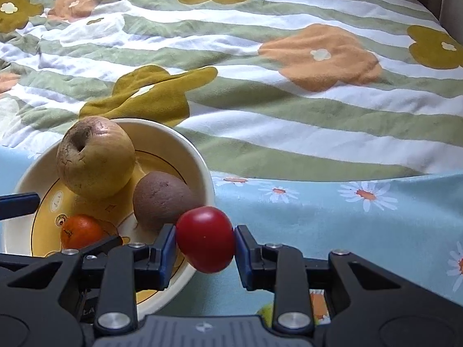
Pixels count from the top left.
Nudging the blue daisy cloth at <363, 227> so it sits further from the image's vertical centre line means moving it which way, left or right? Answer: right
Compared with the spot now at the image centre, does the blue daisy cloth at <363, 227> slip out of the picture earlier or later when the camera turns left? Answer: earlier
